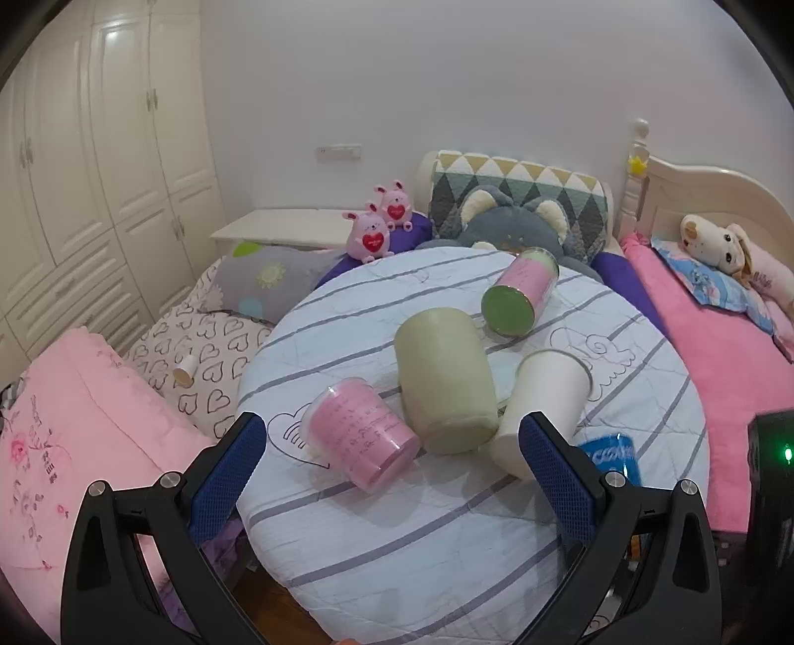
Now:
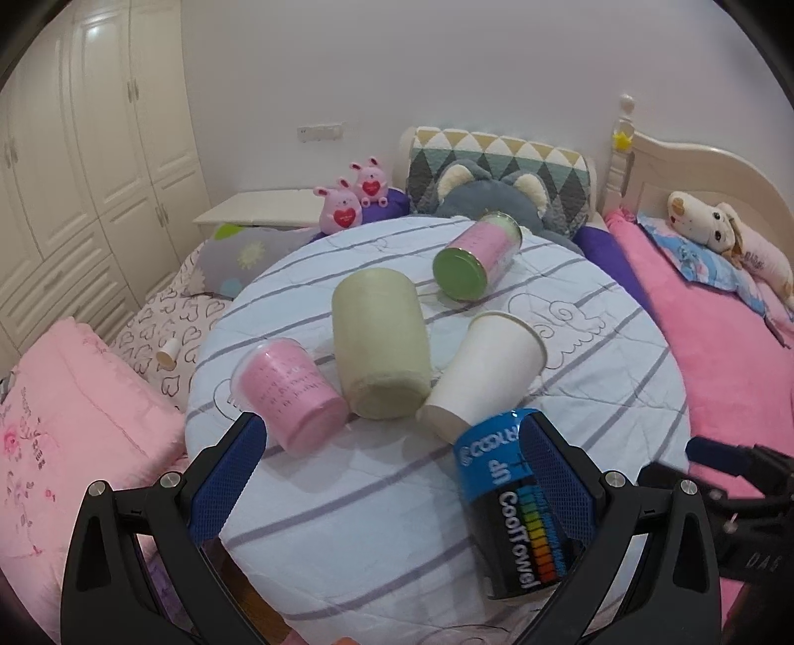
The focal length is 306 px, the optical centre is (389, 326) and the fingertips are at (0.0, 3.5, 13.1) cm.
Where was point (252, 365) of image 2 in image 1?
[326, 406]
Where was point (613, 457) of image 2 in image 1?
[646, 480]
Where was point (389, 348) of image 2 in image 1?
[465, 388]
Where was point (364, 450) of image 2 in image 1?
[433, 485]
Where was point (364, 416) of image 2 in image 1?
[433, 451]
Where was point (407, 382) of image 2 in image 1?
[485, 421]
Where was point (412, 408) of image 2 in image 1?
[479, 443]
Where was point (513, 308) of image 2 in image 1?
[554, 343]
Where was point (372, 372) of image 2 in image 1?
[452, 413]
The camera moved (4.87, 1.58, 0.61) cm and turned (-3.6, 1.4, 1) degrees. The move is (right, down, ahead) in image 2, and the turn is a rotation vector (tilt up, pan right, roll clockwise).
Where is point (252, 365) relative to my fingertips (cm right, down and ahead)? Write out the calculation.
In image 1: (326, 406)
Lens distortion: too large to triangulate
Depth by eye ≈ 19.8 cm
Right of the camera ≈ -9.6 cm
Down from the camera ≈ 2.7 cm
Offset = (right, down, depth) - fingertips = (-9.6, 2.7, 19.8) - (0.0, 3.5, 13.1) = (-9.6, -0.8, 6.7) cm
Between the fingers? no
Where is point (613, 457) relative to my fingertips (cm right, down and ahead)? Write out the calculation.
In image 1: (646, 480)
Lens distortion: too large to triangulate
Depth by eye ≈ 18.3 cm
Right of the camera ≈ 18.3 cm
Down from the camera ≈ 10.7 cm
Offset = (right, down, depth) - fingertips = (18.3, 10.7, 18.3) - (0.0, 3.5, 13.1) = (18.3, 7.2, 5.2) cm
Between the fingers? no
